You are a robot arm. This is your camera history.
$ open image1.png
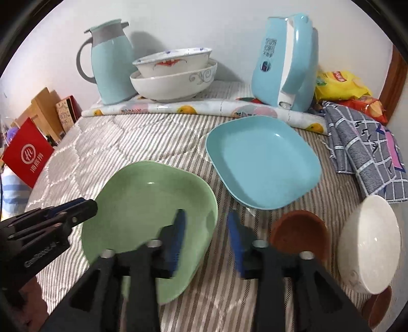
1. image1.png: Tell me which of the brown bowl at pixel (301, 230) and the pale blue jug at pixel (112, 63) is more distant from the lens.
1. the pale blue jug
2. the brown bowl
1
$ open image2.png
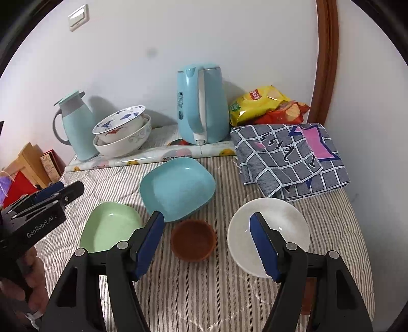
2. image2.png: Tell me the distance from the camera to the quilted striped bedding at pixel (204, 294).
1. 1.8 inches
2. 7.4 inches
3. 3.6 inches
2
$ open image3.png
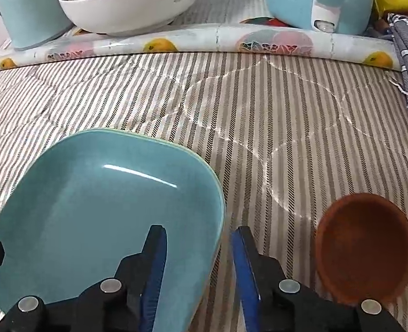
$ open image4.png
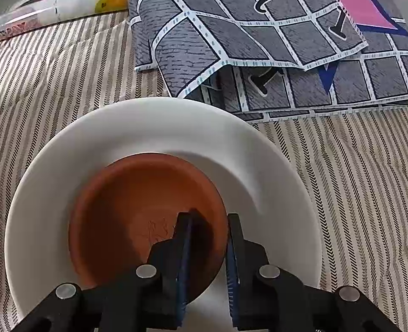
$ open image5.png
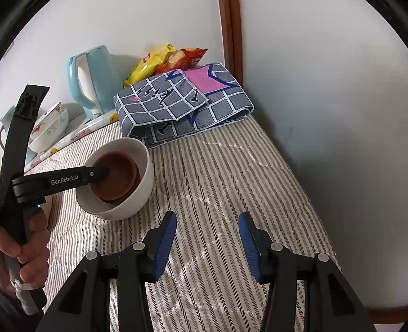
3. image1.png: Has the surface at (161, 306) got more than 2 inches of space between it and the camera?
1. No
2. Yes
2
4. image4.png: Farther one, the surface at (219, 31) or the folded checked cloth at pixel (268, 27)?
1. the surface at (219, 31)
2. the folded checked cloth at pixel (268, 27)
2
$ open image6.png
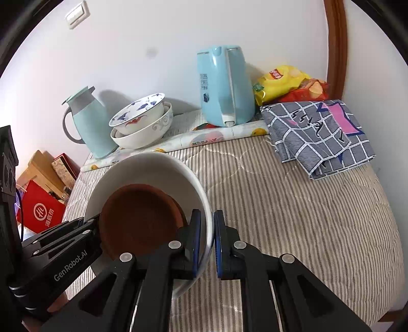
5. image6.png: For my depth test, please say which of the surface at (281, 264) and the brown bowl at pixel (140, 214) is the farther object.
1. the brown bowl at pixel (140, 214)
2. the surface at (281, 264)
1
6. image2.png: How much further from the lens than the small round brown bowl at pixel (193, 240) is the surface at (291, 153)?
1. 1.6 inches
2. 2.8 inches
2
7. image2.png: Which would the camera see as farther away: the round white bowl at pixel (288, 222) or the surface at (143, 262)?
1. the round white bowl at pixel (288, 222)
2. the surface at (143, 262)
1
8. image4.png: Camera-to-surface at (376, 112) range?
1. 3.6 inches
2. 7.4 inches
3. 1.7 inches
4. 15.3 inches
2
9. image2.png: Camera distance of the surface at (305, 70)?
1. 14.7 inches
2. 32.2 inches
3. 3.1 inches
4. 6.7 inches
1
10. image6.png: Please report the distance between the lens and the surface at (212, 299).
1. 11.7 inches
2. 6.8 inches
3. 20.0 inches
2
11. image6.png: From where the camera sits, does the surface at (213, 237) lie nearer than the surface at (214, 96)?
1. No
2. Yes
2
